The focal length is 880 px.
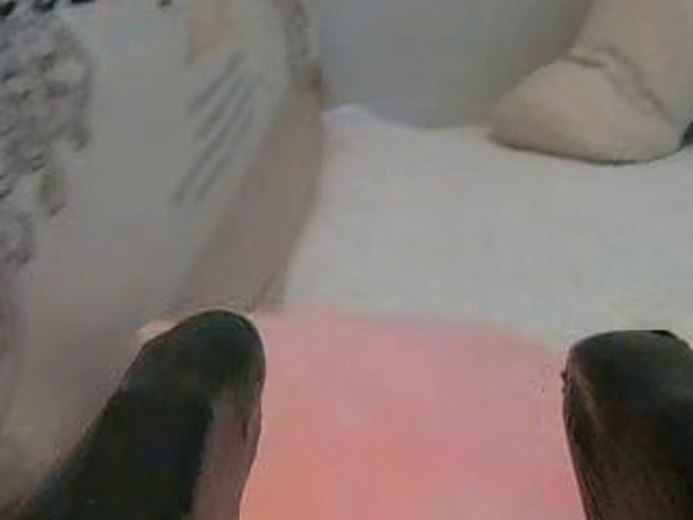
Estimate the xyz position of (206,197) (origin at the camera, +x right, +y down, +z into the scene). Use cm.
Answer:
(-9.8, -4.2, 61.5)

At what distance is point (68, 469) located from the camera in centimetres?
6.7

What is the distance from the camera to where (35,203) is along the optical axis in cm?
36.1

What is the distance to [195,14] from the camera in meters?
0.65

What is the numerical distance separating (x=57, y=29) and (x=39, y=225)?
0.10 meters

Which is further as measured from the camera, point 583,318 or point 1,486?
point 583,318

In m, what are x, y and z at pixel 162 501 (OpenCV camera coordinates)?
(-0.013, 0.018, 0.063)

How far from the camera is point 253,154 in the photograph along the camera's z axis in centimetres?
80.3

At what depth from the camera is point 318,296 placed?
72.0 cm

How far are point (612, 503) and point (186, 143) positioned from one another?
0.53m

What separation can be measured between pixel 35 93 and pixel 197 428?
33.5 centimetres

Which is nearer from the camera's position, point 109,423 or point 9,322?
point 109,423

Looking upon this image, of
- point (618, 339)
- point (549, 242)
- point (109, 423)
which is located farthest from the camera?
point (549, 242)

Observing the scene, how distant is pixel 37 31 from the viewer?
15.16 inches

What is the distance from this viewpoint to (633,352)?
0.303 feet

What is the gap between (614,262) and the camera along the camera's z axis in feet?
2.60

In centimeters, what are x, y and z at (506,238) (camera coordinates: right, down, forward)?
(15.0, -1.9, 84.3)

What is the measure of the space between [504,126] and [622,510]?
110.0cm

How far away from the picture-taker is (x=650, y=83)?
1.10 meters

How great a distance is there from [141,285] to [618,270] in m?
0.46

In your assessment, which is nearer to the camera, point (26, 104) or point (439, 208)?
point (26, 104)

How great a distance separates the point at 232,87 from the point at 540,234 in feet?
1.06

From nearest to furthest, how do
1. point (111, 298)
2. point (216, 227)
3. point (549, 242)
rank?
point (111, 298) → point (216, 227) → point (549, 242)
